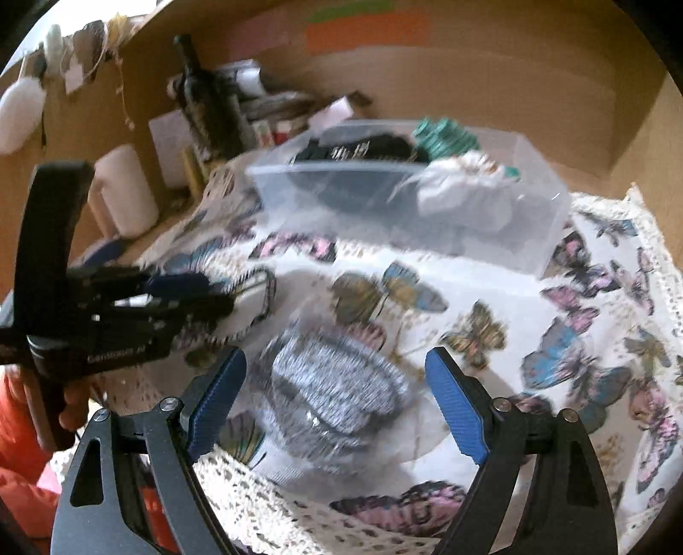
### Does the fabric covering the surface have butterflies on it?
Yes, the fabric is printed with colourful butterflies.

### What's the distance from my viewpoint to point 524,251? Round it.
About 16cm.

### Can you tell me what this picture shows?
A gripper with blue pads reaches toward a fuzzy grey item in clear plastic on a patterned cloth, with another black gripper at the left and a clear plastic bin behind.

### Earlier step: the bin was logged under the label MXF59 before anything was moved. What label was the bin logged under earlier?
MXF59

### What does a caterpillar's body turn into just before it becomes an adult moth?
A pupa

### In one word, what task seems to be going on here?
Sorting

